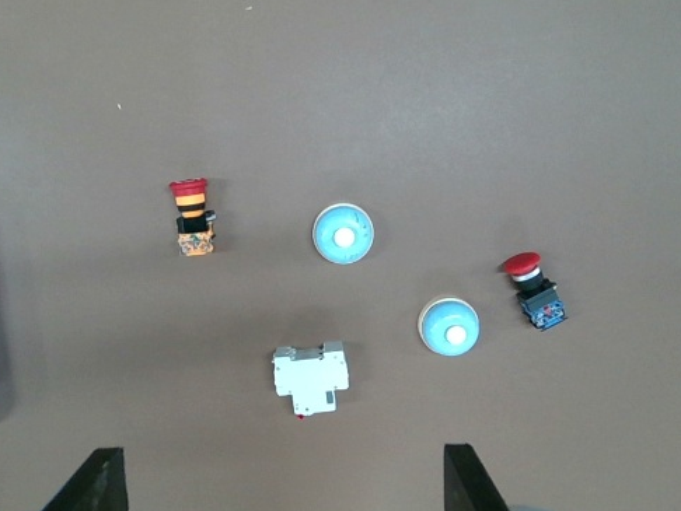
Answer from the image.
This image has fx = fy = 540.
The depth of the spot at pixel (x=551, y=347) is 61.1 centimeters.
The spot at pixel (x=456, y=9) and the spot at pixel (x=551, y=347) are 37.6 centimeters apart.
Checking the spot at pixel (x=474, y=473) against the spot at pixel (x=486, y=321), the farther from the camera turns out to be the spot at pixel (x=486, y=321).
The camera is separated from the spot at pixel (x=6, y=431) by 60.5 centimeters.
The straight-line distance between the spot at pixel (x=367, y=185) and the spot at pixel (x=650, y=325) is 35.2 centimeters.
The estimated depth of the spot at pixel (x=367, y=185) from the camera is 57.6 centimeters.
